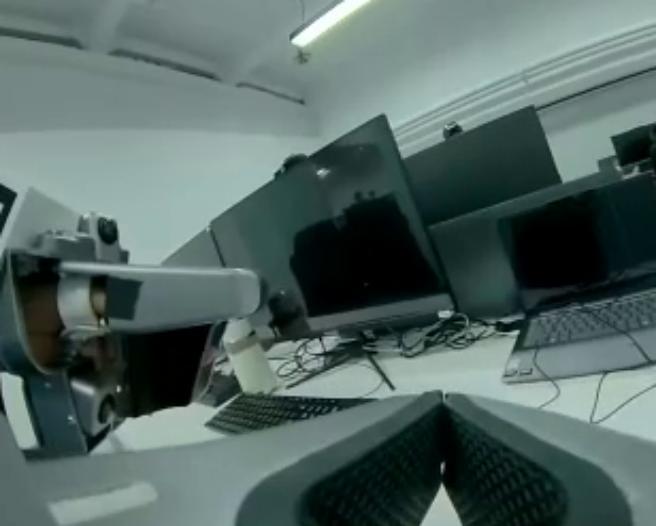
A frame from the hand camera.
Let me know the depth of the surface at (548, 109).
2.61 meters

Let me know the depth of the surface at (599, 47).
1.82 meters

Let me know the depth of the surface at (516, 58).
2.35 meters

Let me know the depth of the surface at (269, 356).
1.11 meters

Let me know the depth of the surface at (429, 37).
2.86 meters

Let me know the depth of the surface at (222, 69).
3.52 meters

